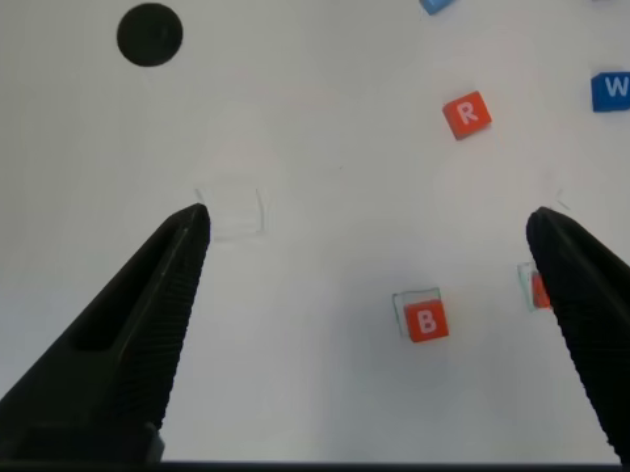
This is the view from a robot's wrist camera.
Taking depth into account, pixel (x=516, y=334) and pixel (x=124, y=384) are 0.34 m apart.
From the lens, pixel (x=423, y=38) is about 0.36 m away.
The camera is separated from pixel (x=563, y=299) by 0.10 m.
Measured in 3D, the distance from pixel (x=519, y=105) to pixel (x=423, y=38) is 0.10 m.
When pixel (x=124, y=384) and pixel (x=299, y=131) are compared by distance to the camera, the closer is pixel (x=124, y=384).
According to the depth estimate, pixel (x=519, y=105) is 0.36 m from the camera.
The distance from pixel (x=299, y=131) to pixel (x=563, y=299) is 0.30 m.
